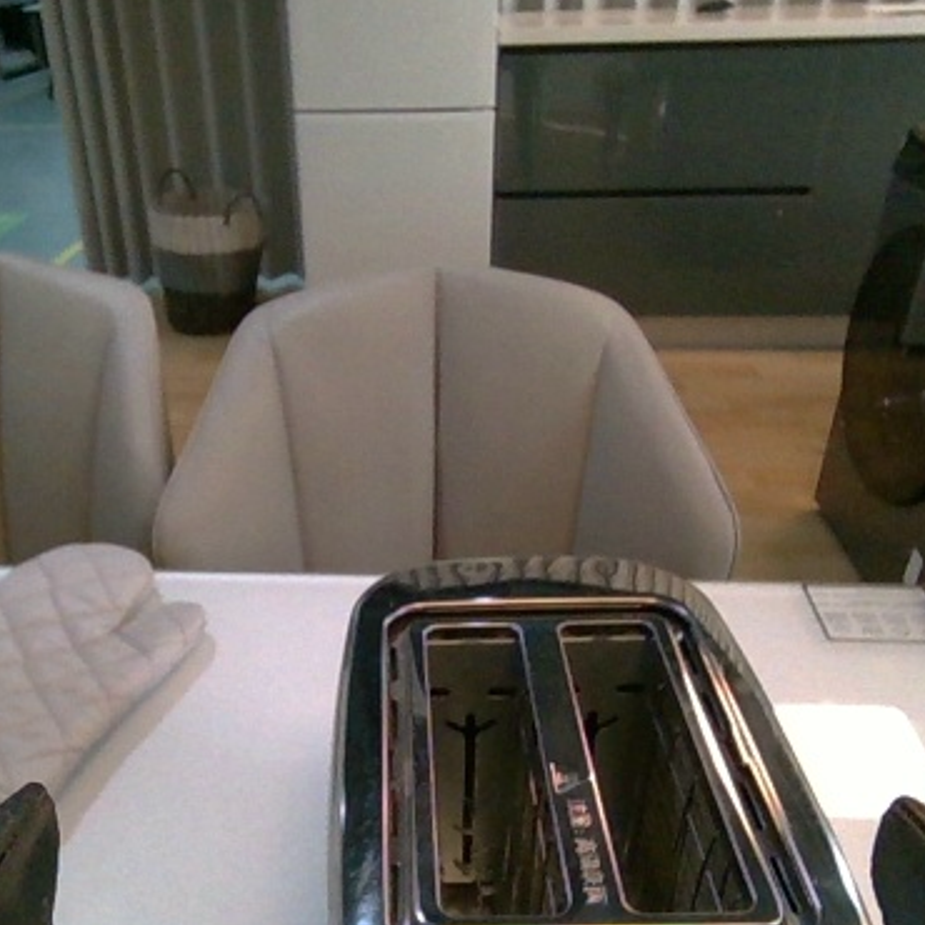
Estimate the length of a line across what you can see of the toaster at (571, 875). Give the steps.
Real size ~ 15.3 cm
Edges: (331, 875), (848, 875)
Size in pixels = 848 - 331 = 517 px
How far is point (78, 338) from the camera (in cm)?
94.7
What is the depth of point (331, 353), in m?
0.903
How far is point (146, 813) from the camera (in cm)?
58.3
